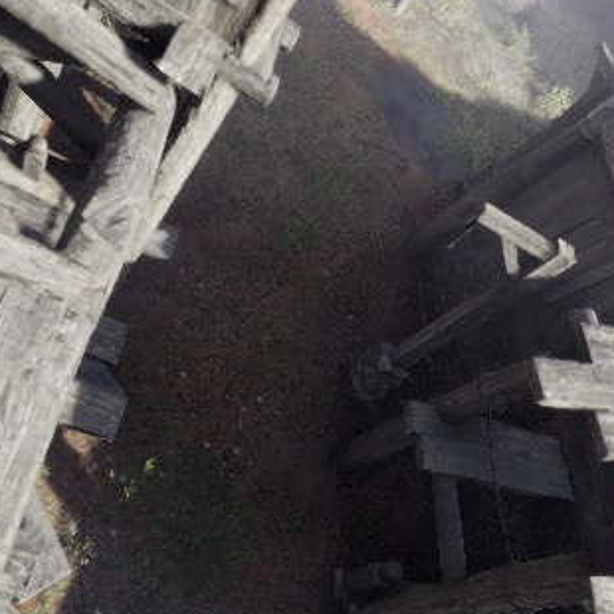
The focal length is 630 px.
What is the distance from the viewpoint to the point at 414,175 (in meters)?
15.6

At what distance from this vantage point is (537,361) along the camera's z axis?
6250mm

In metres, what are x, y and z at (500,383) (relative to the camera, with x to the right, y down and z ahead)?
(2.42, 0.91, 7.85)

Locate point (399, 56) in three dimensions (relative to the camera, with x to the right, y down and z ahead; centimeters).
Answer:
(263, -713, 1717)

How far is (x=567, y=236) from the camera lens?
10.5 m

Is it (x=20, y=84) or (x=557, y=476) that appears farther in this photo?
(x=557, y=476)

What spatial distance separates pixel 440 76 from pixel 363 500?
1307 centimetres

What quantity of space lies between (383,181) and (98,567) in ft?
32.9

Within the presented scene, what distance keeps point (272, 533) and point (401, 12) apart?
1557 cm

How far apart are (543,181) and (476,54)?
1077cm

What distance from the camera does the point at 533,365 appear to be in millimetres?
6237

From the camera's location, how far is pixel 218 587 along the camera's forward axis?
876 cm

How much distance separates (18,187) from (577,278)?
8.17 meters

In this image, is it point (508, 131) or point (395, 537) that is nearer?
point (395, 537)

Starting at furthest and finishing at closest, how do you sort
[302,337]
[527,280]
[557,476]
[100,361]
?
1. [302,337]
2. [557,476]
3. [527,280]
4. [100,361]

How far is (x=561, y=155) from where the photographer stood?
11.0 m

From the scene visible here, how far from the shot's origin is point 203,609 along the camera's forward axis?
8.58 m

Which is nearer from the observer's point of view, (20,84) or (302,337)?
(20,84)

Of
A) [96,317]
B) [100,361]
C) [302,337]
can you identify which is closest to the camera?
[96,317]

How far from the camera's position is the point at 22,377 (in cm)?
425

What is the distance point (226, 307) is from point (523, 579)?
6.07m

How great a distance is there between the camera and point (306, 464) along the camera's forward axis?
33.7 feet

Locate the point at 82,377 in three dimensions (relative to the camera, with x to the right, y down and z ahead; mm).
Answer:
(-2478, 739, 7391)
